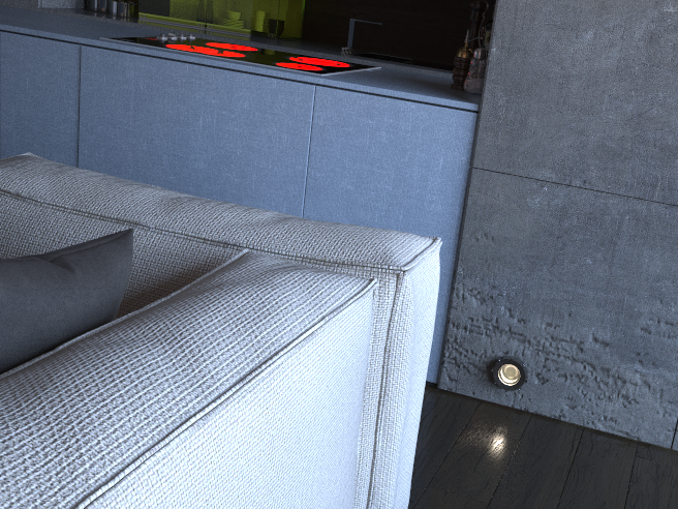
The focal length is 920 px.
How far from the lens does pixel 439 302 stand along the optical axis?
263 cm

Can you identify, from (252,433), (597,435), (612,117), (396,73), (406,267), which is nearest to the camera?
(252,433)

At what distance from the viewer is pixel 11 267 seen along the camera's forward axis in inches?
46.7

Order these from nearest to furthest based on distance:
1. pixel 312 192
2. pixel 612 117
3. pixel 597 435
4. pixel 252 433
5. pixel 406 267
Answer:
pixel 252 433 → pixel 406 267 → pixel 612 117 → pixel 597 435 → pixel 312 192

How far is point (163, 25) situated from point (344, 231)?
13.6ft

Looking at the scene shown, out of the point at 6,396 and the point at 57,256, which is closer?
the point at 6,396

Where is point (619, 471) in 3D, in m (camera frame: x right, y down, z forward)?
(0.72, 0.56, 2.33)

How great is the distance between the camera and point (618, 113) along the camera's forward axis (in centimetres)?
231

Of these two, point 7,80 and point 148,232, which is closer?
point 148,232

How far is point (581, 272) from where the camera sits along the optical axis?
8.01 feet

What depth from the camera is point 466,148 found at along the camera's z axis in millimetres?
2496

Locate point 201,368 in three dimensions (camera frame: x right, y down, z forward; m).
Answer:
(-0.17, 0.14, 1.15)

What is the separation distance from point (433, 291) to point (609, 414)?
3.21ft

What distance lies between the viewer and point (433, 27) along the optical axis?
216 inches

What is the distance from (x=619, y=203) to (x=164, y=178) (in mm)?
1383

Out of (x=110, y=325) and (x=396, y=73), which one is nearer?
(x=110, y=325)

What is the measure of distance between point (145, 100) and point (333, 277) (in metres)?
1.55

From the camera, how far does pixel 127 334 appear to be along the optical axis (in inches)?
47.6

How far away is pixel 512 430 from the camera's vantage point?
249cm

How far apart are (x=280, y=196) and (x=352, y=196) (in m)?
0.23

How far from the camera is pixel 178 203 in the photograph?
1.85 meters

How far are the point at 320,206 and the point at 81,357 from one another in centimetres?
163

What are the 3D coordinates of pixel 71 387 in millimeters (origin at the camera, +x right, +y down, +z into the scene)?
(-294, 147, 1032)
